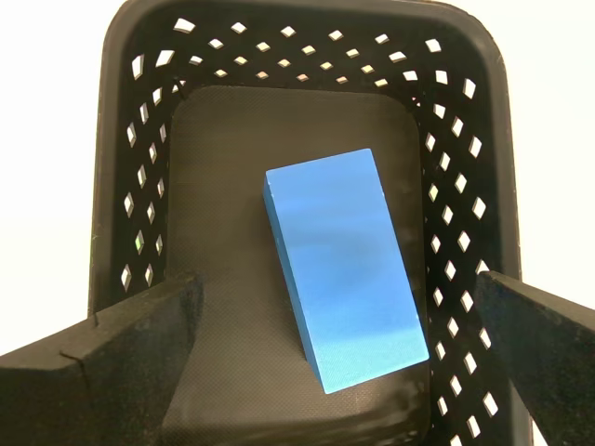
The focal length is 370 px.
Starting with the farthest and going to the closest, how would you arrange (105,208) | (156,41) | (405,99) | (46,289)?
1. (405,99)
2. (46,289)
3. (156,41)
4. (105,208)

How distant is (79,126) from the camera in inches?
6.51

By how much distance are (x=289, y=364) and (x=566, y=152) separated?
18.8 centimetres

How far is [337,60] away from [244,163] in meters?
0.062

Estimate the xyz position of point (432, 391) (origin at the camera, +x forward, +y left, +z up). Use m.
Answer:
(0.171, -0.060, -0.078)

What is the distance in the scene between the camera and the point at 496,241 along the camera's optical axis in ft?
0.425

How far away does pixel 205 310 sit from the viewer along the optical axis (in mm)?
164

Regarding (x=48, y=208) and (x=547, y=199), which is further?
(x=547, y=199)

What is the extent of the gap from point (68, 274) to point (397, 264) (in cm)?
14.1

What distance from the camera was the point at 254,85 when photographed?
175 mm

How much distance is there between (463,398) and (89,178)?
0.188m

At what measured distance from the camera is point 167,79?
0.151 metres

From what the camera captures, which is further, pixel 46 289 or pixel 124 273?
pixel 46 289

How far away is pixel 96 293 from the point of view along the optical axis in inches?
4.15

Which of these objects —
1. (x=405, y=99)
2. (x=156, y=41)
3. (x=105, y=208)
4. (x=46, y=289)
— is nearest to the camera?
(x=105, y=208)

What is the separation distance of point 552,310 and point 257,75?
146mm

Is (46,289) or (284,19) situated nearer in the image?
(284,19)

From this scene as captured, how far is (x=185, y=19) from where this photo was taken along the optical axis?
0.129 meters

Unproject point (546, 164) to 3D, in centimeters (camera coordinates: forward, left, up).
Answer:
(19.8, -13.2, 3.4)

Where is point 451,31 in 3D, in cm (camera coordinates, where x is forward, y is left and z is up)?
(13.5, -5.4, 7.3)

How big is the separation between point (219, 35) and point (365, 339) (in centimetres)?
12.7

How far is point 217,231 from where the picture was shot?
6.62 inches

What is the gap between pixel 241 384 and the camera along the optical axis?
16.3 centimetres
